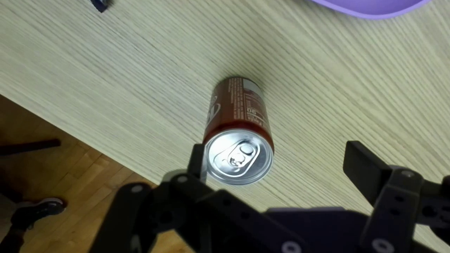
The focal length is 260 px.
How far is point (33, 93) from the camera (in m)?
0.29
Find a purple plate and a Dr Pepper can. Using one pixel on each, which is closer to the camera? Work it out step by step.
Purple plate: at (366, 11), depth ≈ 20.9 cm
Dr Pepper can: at (238, 141), depth ≈ 18.6 cm
Compare the depths: 18.6 < 20.9
Closer: Dr Pepper can
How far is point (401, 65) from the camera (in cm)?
25.7
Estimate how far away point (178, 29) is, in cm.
24.6
